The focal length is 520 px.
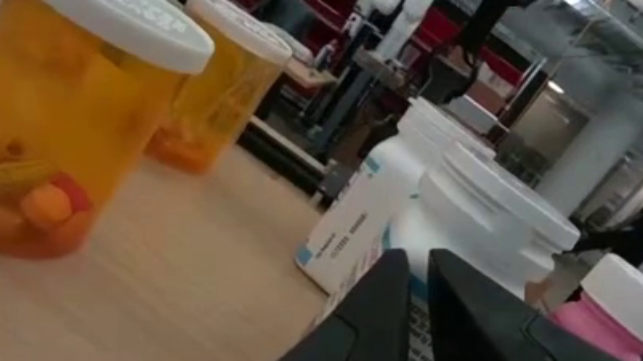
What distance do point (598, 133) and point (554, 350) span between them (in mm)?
5066

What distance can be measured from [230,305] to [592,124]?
16.391ft

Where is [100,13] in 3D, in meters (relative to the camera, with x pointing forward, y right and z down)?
(0.110, -0.044, -0.034)

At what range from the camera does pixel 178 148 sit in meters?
0.224

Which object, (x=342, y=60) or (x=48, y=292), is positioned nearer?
(x=48, y=292)

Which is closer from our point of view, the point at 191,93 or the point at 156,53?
the point at 156,53

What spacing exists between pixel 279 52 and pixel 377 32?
2.487 metres

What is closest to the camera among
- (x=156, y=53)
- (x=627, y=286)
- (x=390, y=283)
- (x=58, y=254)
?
(x=390, y=283)

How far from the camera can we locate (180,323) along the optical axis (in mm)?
145

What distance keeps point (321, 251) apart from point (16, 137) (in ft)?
0.378

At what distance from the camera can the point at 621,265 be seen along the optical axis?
8.25 inches

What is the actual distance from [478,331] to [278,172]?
724 millimetres

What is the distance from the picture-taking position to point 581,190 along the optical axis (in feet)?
14.829

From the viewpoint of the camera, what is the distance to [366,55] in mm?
2490

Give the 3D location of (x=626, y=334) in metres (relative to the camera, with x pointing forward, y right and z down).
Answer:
(0.198, 0.124, 0.063)

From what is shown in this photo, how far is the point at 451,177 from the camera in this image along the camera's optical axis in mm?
125

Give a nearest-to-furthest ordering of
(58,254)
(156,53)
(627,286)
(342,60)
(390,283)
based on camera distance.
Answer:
(390,283) → (156,53) → (58,254) → (627,286) → (342,60)

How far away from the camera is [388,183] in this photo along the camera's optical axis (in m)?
0.198

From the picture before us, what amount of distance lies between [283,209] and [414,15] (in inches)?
93.84

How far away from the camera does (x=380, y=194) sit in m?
0.199

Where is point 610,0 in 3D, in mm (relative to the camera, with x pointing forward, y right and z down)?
(4308, 2533, -1579)

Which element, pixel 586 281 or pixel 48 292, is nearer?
pixel 48 292

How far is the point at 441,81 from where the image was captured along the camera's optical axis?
87.9 cm
